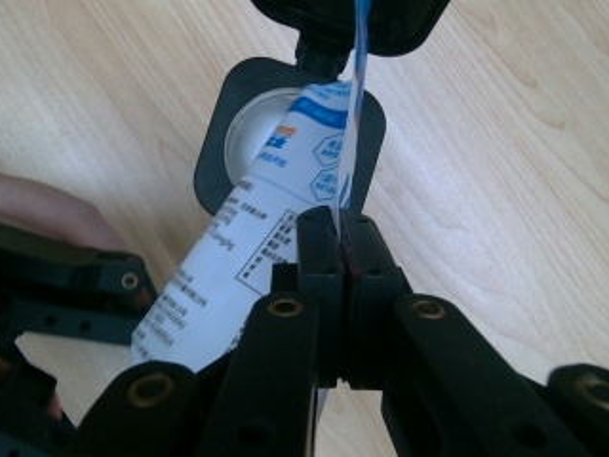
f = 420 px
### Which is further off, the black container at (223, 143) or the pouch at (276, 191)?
the black container

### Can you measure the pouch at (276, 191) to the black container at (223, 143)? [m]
Close to 0.059 metres.

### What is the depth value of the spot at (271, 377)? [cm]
It's roughly 5.7 centimetres from the lens.

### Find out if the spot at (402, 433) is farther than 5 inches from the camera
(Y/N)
N.

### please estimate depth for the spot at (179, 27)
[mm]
It's about 256 millimetres away.

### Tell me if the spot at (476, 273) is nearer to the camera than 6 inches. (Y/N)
N.

